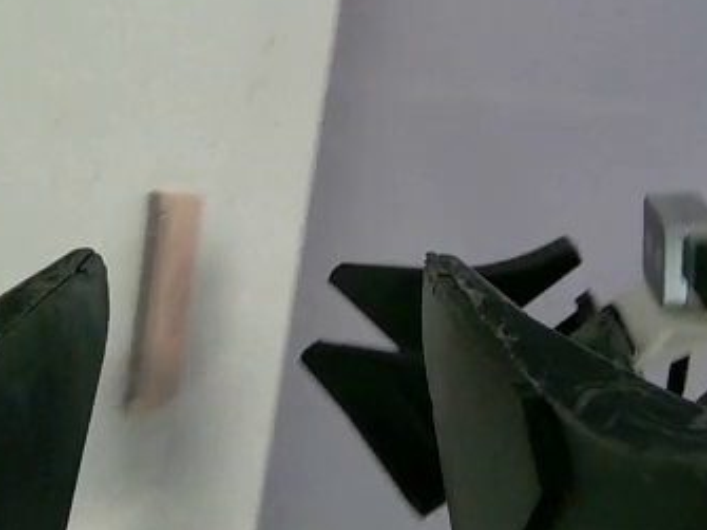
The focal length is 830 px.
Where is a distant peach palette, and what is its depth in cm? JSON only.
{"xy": [167, 296], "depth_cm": 39.4}
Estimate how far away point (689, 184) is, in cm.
68.0
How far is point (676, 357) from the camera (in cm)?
33.6
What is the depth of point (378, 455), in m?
0.34
